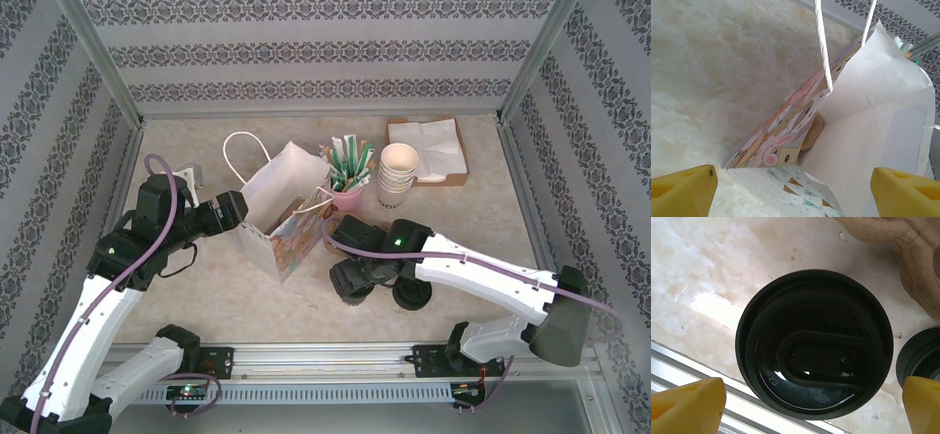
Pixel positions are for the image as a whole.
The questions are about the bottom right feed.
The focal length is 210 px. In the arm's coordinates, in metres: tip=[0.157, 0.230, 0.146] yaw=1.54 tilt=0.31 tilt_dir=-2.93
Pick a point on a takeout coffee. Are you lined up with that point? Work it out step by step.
Takeout coffee: at (814, 343)
Spot straight below the gripper: (816, 371)
Error right in the picture: about 0.000 m
Error up in the picture: about 0.015 m
Picture right, in the arm's axes = (cos(yaw), sin(yaw)) = (cos(1.54), sin(1.54)) = (0.031, 1.000)
Picture up, in the arm's axes = (-sin(yaw), cos(yaw)) = (-1.000, 0.031)
Move = error right * picture right + error up * picture up = 0.000 * (0.031, 1.000) + 0.015 * (-1.000, 0.031) = (-0.015, 0.000) m
Goal = tip + move = (0.157, 0.230) + (-0.015, 0.000) = (0.142, 0.230) m
Distance to move = sqrt((-0.015)^2 + 0.000^2) = 0.015 m
Lined up (within 0.02 m)? 0.015 < 0.02, so yes
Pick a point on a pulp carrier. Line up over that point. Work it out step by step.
Pulp carrier: at (921, 239)
Spot straight below the gripper: (816, 371)
Error right in the picture: about 0.065 m
Error up in the picture: about 0.071 m
Picture right, in the arm's axes = (cos(yaw), sin(yaw)) = (cos(1.54), sin(1.54)) = (0.031, 1.000)
Picture up, in the arm's axes = (-sin(yaw), cos(yaw)) = (-1.000, 0.031)
Move = error right * picture right + error up * picture up = 0.065 * (0.031, 1.000) + 0.071 * (-1.000, 0.031) = (-0.069, 0.067) m
Goal = tip + move = (0.157, 0.230) + (-0.069, 0.067) = (0.088, 0.297) m
Distance to move = sqrt((-0.069)^2 + 0.067^2) = 0.096 m
Lined up to begin with (within 0.02 m)? 0.096 >= 0.02, so no
